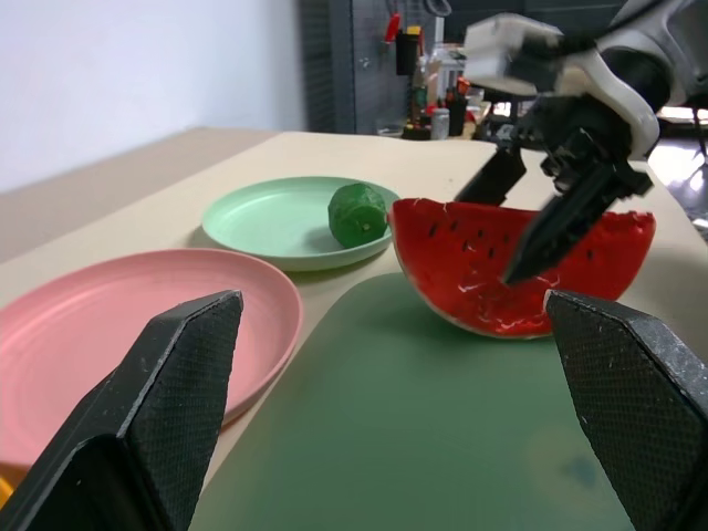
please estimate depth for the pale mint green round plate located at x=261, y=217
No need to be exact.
0.45 m.
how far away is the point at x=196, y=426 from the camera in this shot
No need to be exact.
0.07 m.
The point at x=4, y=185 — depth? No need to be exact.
0.56 m.
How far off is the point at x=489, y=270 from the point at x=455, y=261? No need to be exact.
0.02 m.
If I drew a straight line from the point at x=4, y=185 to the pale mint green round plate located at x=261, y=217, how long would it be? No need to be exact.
0.38 m.
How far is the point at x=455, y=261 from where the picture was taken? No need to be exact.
0.27 m.
